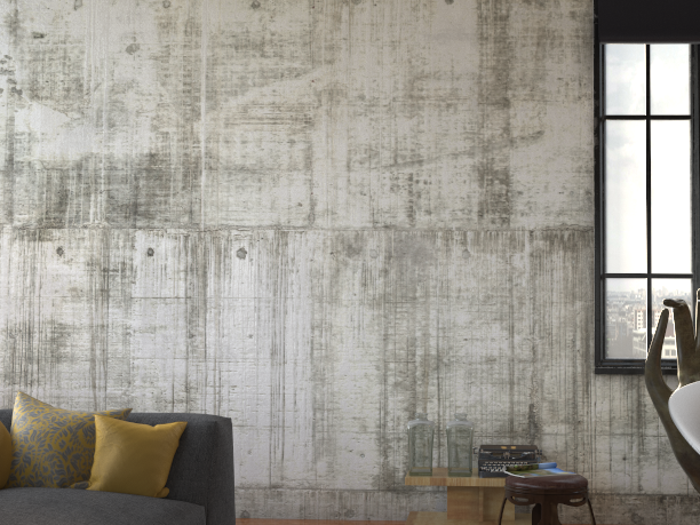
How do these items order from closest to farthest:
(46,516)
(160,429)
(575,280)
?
(46,516), (160,429), (575,280)

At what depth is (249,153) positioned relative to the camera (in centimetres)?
670

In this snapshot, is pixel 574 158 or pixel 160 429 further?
pixel 574 158

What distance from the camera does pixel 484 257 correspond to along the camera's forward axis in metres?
6.46

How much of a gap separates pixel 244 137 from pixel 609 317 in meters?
2.65

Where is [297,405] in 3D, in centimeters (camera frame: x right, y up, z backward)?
(-33, -92, -654)

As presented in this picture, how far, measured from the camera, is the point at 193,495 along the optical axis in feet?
13.2

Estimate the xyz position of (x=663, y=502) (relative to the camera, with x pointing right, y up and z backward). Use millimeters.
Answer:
(1963, -1504, -6205)

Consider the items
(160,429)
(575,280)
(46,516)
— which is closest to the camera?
(46,516)

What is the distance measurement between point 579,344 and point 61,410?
3.42 metres

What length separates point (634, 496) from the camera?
245 inches

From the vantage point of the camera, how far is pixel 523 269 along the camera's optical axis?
21.1 ft

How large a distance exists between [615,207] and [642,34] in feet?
3.63

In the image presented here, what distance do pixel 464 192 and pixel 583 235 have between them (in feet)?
2.66

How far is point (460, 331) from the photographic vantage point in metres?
6.44

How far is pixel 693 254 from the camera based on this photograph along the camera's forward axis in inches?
251

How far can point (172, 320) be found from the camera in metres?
6.68

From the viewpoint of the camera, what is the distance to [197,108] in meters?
6.77

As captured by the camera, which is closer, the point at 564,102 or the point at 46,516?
the point at 46,516

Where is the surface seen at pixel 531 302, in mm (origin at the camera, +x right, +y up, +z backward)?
(1156, -255, -6399)

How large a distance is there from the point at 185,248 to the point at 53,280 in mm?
899

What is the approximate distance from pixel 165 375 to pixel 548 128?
294cm

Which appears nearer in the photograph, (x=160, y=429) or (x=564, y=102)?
(x=160, y=429)
